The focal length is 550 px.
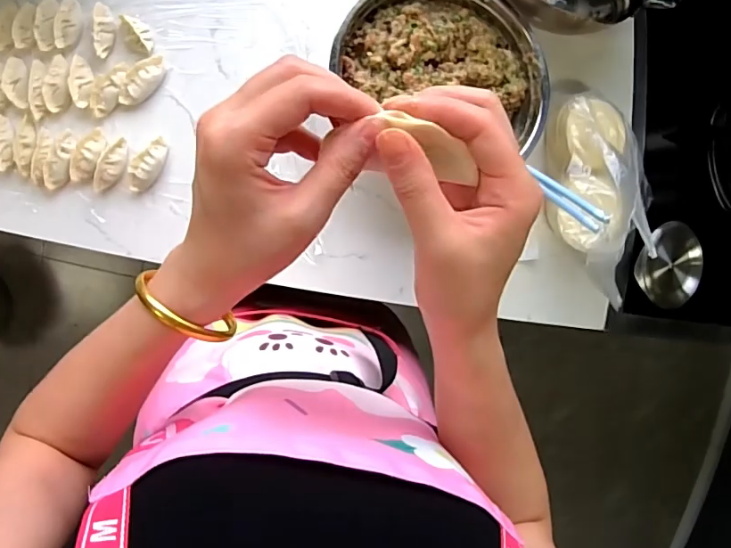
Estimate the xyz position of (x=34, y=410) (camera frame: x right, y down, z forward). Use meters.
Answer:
(-0.214, 0.097, 0.308)

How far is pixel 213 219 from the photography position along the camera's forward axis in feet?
0.785

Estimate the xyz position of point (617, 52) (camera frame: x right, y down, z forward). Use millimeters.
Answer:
(344, -277, 628)

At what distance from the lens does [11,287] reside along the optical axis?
1.178m

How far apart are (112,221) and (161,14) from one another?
252 millimetres

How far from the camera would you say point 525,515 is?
357mm

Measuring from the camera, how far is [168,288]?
26.8 cm

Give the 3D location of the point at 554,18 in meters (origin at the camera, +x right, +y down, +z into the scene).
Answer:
(0.227, -0.284, 0.555)

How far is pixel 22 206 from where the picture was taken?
0.546m

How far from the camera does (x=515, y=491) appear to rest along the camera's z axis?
1.142ft

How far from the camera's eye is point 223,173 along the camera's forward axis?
22.3cm

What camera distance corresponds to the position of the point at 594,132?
0.542 meters

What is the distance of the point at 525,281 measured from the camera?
25.41 inches
